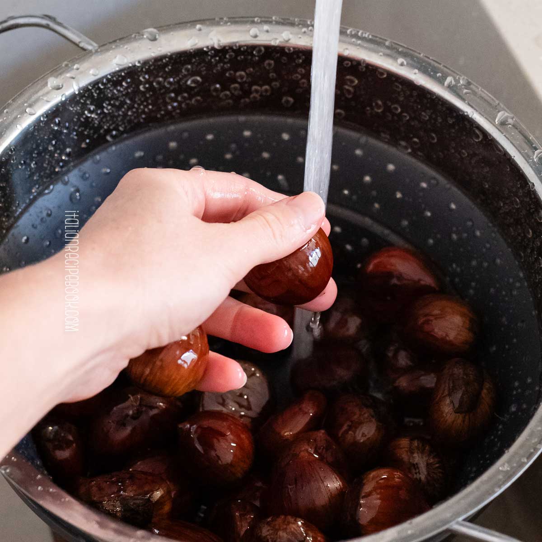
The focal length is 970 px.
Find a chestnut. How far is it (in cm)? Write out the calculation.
Pixel: (128, 496)
Endpoints: (78, 488), (170, 503)
Size in the image = √((170 − 78)² + (503 − 488)²) = 93 px
Physical size ≈ 3.5 cm
Distance = focal length × physical size / size in the image = 970 × 3.5 / 93 = 36.5 cm
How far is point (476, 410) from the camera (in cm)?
39.2
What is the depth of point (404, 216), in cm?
46.9
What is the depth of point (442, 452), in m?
0.400
